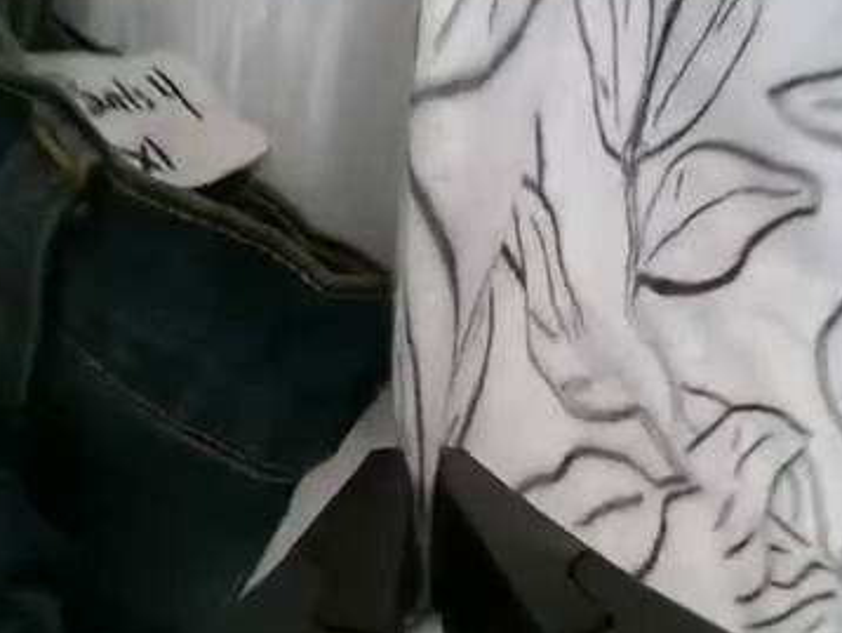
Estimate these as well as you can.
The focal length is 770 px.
- How far forward is the small white tag, measured from the fingertips along where the gripper points? (in centimeters) Round it. Say it as you would aloud.
- six centimetres
- up or down, tool frame, gripper line to the small white tag, how far
(in centimeters) Round it. Say it as you would aloud.
- five centimetres up
- For alignment with the small white tag, what lateral step should the arm take? (in centimeters) Round it. Say it as you would aloud.
- five centimetres left
